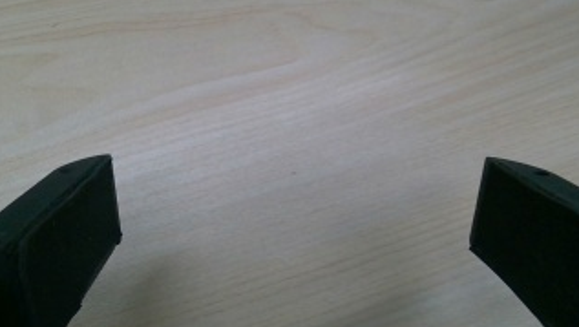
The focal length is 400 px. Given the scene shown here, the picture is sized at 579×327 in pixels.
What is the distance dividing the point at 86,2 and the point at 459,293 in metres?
0.16

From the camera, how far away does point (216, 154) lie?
0.12 metres

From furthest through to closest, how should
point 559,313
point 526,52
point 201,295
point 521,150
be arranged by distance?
point 526,52 > point 521,150 > point 201,295 > point 559,313

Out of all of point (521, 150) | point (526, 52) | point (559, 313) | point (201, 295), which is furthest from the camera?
point (526, 52)

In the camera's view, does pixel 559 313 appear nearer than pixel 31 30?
Yes

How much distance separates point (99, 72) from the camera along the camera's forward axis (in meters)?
0.13

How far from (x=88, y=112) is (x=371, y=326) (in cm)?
10.8

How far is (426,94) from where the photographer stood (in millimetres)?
143

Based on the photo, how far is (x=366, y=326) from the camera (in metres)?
0.11

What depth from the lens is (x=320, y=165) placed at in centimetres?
12.6

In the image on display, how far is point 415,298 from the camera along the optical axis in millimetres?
110

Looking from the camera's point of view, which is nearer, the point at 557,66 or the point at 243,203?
the point at 243,203

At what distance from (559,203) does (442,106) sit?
0.07 metres

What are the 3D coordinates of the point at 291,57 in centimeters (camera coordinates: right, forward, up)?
(0.0, 14.5, 3.9)

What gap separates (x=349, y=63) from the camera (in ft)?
0.48

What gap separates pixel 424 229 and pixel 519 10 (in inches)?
4.34

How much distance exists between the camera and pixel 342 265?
4.42 inches

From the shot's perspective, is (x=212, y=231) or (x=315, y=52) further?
(x=315, y=52)

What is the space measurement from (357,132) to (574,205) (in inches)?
2.75

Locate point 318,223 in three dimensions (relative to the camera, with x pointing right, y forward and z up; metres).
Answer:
(0.008, 0.117, -0.017)

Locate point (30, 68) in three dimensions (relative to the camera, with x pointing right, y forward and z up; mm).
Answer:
(-92, 132, 34)

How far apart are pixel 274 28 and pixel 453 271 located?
0.339 ft

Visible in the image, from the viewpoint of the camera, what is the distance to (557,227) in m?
0.07
